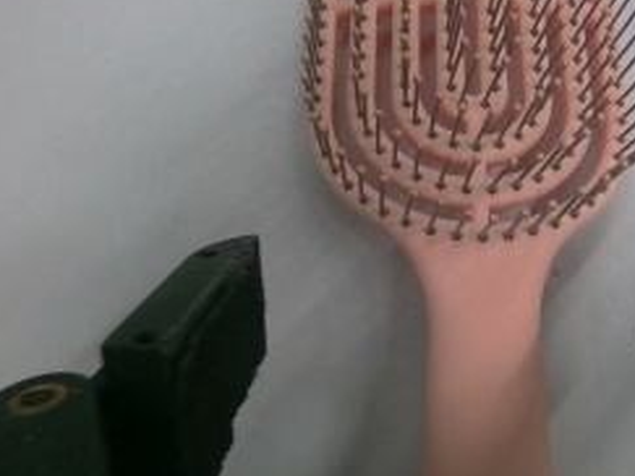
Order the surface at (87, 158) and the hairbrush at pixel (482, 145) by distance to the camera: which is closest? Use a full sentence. Of the surface at (87, 158) and the hairbrush at pixel (482, 145), the shallower in depth is the hairbrush at pixel (482, 145).
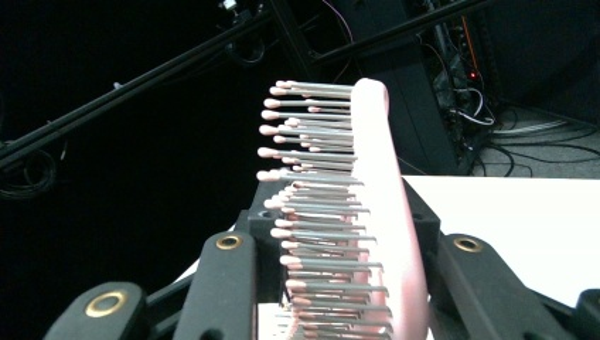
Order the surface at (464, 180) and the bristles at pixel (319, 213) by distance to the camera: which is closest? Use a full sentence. Of the surface at (464, 180) and the bristles at pixel (319, 213), the shallower in depth is the bristles at pixel (319, 213).
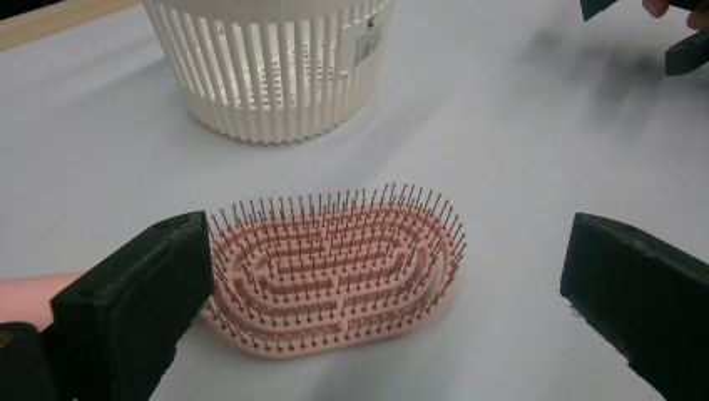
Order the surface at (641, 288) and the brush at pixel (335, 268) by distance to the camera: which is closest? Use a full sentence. Of the surface at (641, 288) and the brush at pixel (335, 268), the shallower in depth is the surface at (641, 288).
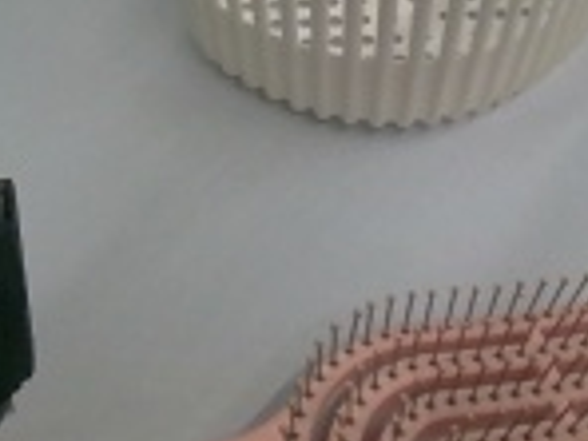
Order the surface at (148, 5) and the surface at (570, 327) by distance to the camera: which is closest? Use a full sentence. Of the surface at (148, 5) and the surface at (570, 327), the shallower in depth is the surface at (570, 327).
